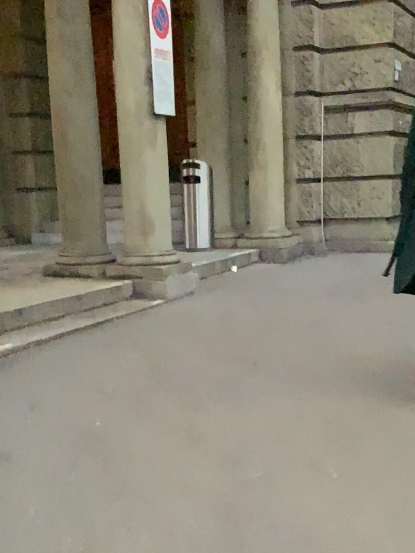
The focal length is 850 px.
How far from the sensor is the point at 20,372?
15.9ft

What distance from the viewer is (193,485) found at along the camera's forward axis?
3138mm

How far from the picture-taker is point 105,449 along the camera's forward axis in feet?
11.7

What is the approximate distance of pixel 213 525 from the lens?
9.14 ft

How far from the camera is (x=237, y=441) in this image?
11.9 ft
